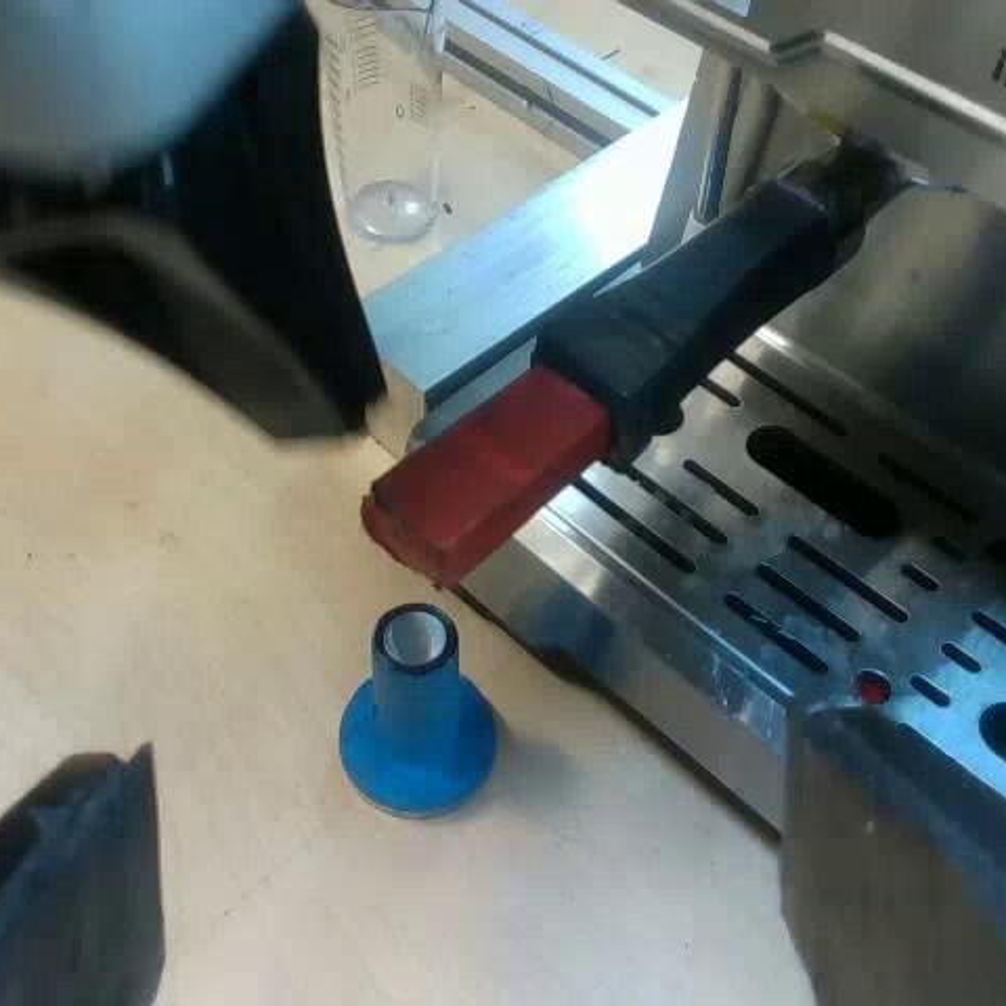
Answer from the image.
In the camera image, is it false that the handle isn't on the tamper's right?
Yes.

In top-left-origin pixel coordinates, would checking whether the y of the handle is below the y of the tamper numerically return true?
Yes.

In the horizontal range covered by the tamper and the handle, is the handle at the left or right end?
Right.

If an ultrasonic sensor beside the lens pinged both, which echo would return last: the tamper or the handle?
The tamper.

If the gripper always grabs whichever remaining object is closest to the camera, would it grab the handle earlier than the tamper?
Yes.

